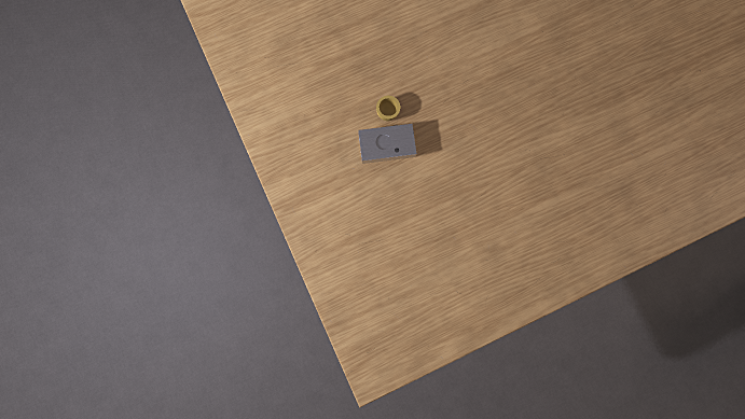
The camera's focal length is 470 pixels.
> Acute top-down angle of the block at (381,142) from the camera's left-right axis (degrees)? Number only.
7
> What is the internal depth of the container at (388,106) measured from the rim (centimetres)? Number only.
2.0
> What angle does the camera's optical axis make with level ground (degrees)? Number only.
86
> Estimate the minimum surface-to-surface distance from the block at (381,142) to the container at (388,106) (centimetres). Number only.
1.4
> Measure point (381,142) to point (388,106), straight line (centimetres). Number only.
7.6
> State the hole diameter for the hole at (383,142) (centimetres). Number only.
2.7
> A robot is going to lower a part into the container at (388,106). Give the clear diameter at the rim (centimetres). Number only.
3.2
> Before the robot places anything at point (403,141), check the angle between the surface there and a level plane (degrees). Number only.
0
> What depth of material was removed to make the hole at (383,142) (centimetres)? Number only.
0.3
